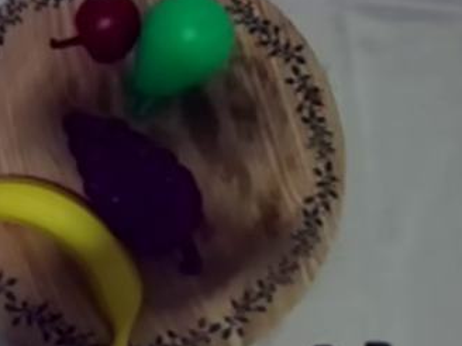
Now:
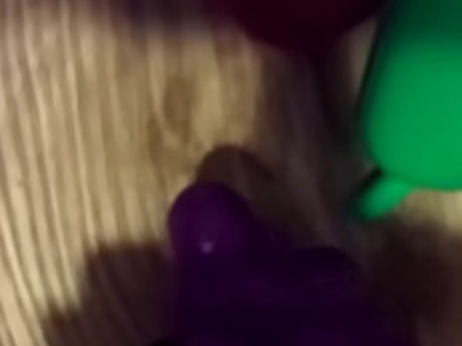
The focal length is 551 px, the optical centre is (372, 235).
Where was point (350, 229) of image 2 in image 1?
[136, 125]
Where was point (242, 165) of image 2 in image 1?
[96, 106]
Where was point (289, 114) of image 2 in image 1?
[111, 87]
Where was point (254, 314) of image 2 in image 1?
[105, 132]
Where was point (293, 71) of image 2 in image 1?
[111, 72]
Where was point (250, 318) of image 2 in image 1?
[104, 134]
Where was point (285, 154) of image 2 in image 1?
[111, 101]
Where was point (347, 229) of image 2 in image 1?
[135, 125]
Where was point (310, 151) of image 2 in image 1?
[119, 98]
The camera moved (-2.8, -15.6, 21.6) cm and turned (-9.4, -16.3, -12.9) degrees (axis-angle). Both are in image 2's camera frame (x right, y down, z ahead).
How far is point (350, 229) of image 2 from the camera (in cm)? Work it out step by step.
In image 1: (136, 125)
Lens distortion: too large to triangulate
Depth by eye: about 14.2 cm
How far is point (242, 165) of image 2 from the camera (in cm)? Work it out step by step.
In image 1: (96, 106)
Lens distortion: too large to triangulate
Depth by eye: about 13.3 cm
